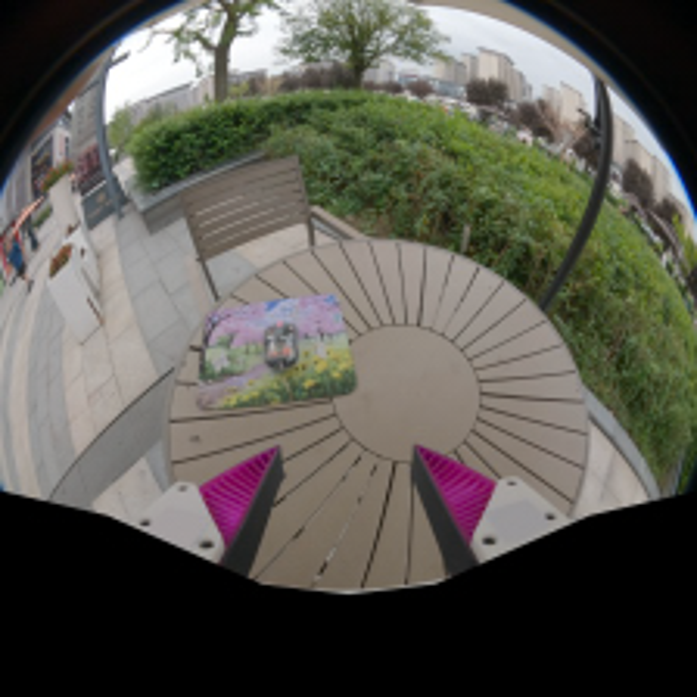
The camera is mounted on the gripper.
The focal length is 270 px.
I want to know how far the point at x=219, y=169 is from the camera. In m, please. 2.3 m
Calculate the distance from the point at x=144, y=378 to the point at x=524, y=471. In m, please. 1.7 m
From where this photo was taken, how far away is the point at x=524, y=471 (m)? 0.3 m
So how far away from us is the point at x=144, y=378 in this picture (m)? 1.2 m
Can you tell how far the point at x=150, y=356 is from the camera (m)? 1.3 m
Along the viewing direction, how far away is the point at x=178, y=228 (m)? 2.1 m
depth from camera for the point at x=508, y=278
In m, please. 1.5 m
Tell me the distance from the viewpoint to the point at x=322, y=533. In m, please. 0.3 m
